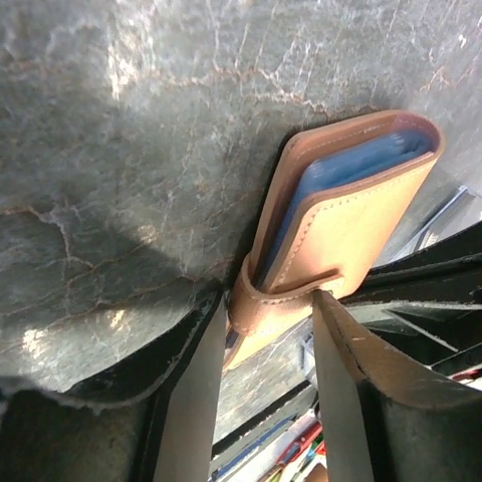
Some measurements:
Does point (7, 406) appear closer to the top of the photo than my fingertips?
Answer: No.
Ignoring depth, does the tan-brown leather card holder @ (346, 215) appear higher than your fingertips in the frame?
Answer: Yes.
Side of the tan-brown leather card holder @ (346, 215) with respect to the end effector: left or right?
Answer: Right.
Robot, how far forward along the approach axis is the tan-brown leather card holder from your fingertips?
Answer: 0.8 cm.
